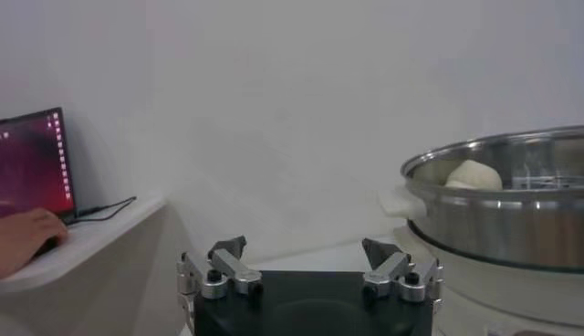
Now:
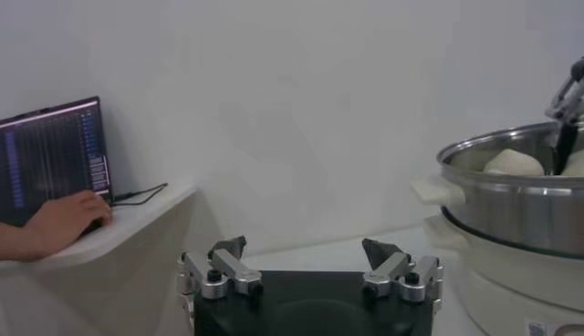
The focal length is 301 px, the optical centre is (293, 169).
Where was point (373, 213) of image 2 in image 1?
[346, 223]
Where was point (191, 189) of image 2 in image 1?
[160, 202]
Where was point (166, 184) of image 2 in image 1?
[135, 198]
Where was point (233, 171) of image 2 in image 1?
[204, 183]
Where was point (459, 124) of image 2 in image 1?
[426, 135]
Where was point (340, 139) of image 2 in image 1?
[312, 150]
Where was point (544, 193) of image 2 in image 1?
[498, 206]
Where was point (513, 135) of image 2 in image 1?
[471, 147]
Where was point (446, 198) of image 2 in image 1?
[409, 211]
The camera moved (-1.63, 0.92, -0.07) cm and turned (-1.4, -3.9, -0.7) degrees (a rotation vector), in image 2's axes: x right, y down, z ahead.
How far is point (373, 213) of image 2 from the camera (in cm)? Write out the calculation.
Same point in image 1: (346, 223)
Lens distortion: small
Without the rotation = (346, 223) rotated by (1.4, 3.9, 0.7) degrees = (367, 217)
Parallax in x = 367 - 373 = -6 px, too small to triangulate
Depth: about 69.9 cm
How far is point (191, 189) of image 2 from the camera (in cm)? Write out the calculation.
Same point in image 1: (160, 202)
Lens distortion: small
Without the rotation = (160, 202) rotated by (1.4, 3.9, 0.7) degrees = (184, 192)
Parallax in x = 184 - 191 = -7 px, too small to triangulate
Depth: about 69.2 cm
